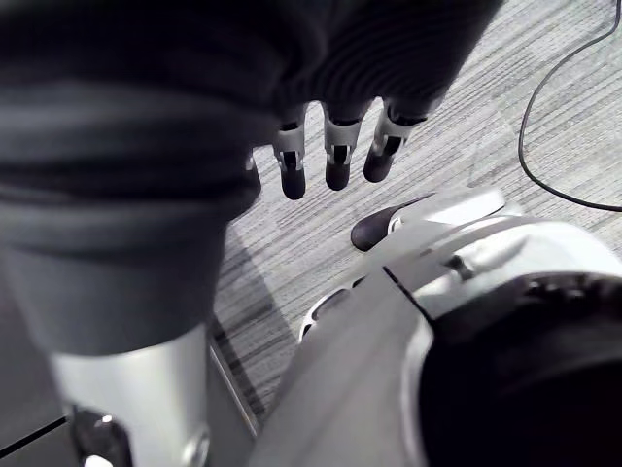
Could you estimate how far the grey floor at (x=504, y=127) is from the camera, in centimeters? Return JSON.
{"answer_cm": 54.1}
Range to point (x=256, y=177), in centimeters? Return JSON.
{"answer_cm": 7.7}
I want to know how far point (x=336, y=264) is from the camera. In centimeters, please. Return JSON.
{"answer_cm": 63.4}
Which is further off, point (x=480, y=222) or point (x=533, y=139)? Return JSON.
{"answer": "point (x=533, y=139)"}
How far apart, point to point, are point (x=584, y=58) and the grey floor at (x=504, y=127), in centimeters? Return JSON.
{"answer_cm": 16.7}
